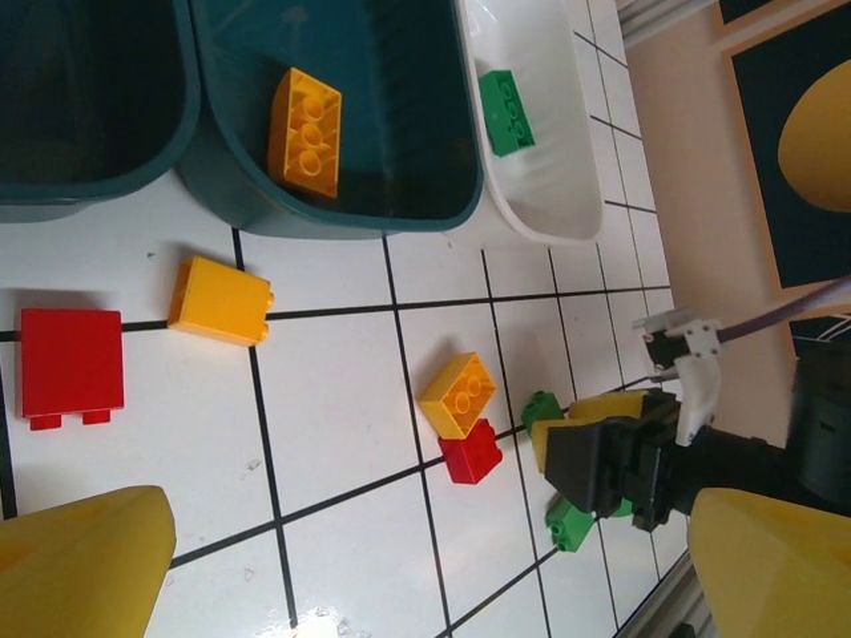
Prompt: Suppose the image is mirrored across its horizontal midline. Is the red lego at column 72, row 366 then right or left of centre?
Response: Left.

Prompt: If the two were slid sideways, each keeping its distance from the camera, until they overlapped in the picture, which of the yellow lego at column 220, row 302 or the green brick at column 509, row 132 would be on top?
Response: The yellow lego.

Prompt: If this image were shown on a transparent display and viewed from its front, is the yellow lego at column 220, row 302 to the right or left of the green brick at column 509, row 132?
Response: Left.

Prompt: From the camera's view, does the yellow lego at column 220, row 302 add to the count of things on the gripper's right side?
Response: No.

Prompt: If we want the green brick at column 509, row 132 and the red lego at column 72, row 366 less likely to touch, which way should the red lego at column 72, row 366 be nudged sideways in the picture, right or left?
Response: Left.

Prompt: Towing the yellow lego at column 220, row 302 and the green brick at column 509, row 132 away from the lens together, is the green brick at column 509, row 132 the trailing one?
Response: No.

